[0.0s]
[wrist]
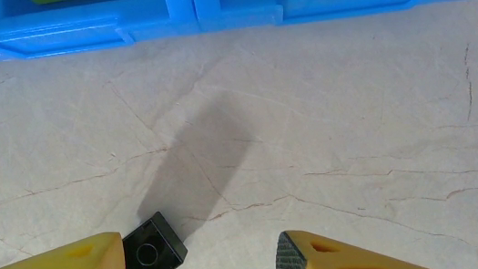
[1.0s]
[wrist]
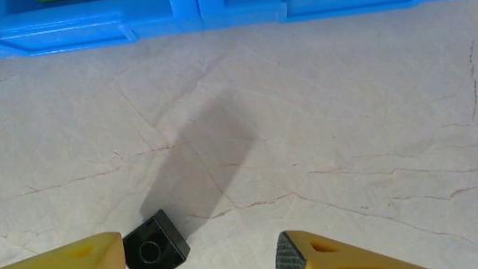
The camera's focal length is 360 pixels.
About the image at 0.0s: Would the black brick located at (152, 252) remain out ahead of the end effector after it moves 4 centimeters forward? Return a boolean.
True
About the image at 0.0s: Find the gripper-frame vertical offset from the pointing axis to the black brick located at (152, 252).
Down by 9.0 centimeters
